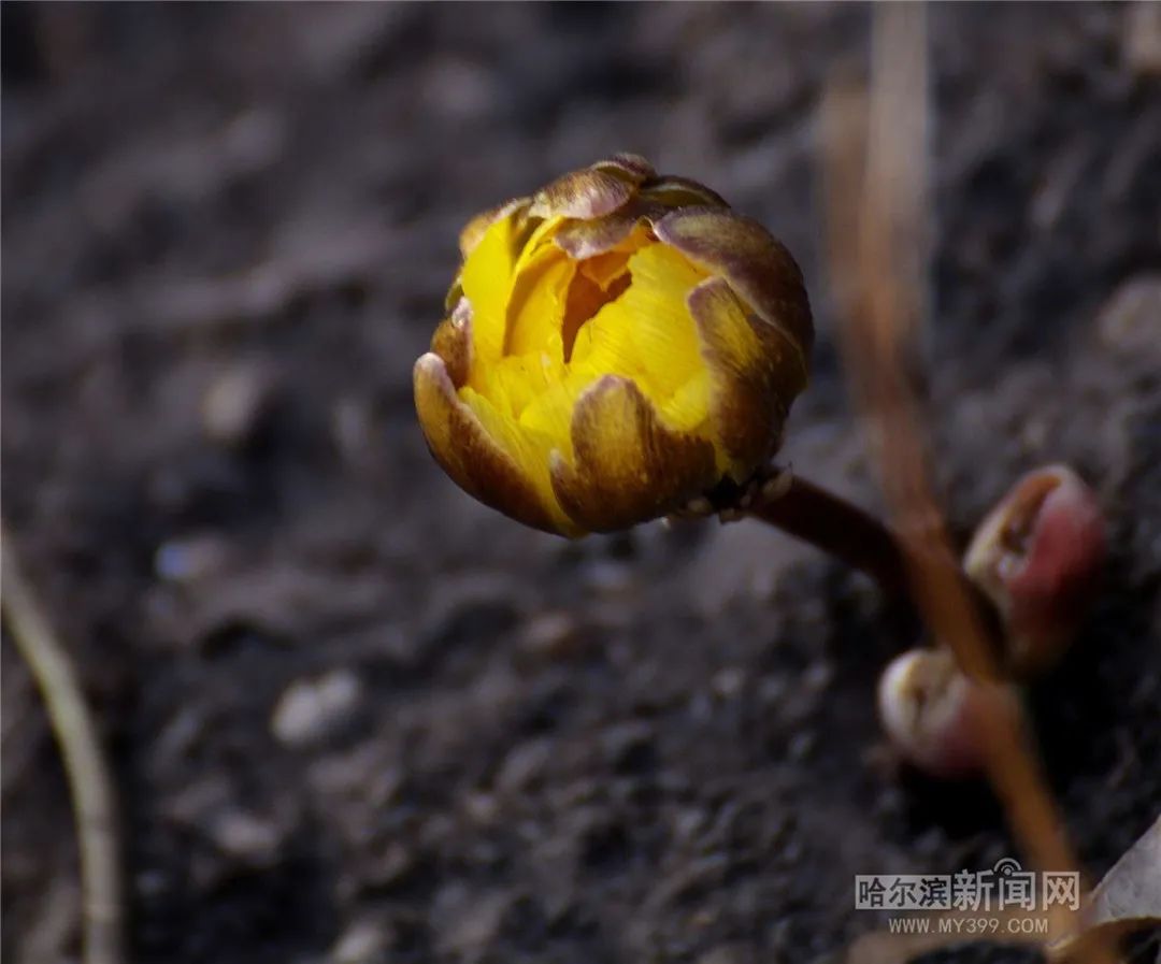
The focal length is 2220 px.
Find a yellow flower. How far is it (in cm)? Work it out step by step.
Pixel: (613, 349)
Opposite edges: (432, 450), (787, 252)
Span in pixels = √((787 − 432)² + (450 − 252)²) = 406 px
Physical span ≈ 1.6 cm
Depth = focal length × physical span ÷ span in pixels = 2220 × 1.6 ÷ 406 = 8.7 cm
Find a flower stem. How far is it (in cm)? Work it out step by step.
Pixel: (853, 541)
Opposite edges: (759, 490), (999, 619)
Span in pixels = √((999 − 759)² + (619 − 490)²) = 272 px
Physical span ≈ 1.2 cm
Depth = focal length × physical span ÷ span in pixels = 2220 × 1.2 ÷ 272 = 9.8 cm
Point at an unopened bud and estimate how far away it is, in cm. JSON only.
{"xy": [933, 714], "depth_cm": 10.2}
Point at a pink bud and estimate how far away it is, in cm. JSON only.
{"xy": [1041, 563], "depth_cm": 10.3}
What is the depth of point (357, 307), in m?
0.139
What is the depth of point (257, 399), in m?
0.135
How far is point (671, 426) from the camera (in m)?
0.087
